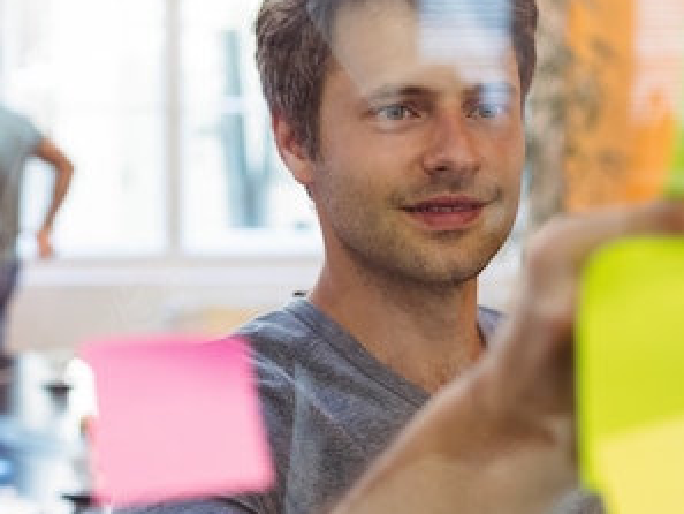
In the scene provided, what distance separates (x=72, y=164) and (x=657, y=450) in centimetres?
70

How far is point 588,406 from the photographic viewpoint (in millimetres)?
331

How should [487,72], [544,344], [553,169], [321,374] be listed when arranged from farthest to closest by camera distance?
[553,169], [321,374], [487,72], [544,344]

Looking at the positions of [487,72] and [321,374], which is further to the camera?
[321,374]

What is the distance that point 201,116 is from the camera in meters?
0.60

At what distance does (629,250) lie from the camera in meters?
0.33

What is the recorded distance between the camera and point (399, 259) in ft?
1.44

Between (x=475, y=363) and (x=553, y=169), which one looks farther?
(x=553, y=169)

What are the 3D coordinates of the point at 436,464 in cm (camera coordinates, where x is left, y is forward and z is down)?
(-3, 36, 6)

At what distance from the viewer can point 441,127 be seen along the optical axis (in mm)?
412

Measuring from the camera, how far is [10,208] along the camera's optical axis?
3.02 ft

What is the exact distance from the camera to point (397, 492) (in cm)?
38

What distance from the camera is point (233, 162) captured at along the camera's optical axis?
625 millimetres

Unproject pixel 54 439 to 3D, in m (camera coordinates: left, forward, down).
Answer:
(0.50, 1.99, 0.32)

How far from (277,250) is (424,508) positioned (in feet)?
0.81

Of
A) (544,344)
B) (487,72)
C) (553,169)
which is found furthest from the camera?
(553,169)

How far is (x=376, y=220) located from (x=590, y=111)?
14 cm

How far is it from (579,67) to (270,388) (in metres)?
0.53

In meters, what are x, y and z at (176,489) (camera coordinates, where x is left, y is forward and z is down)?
(0.06, 0.45, 0.09)

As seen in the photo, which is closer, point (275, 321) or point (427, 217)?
point (427, 217)

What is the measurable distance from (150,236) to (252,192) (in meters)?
0.28

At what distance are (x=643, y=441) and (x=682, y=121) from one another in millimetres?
99

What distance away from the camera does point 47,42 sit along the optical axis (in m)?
1.50
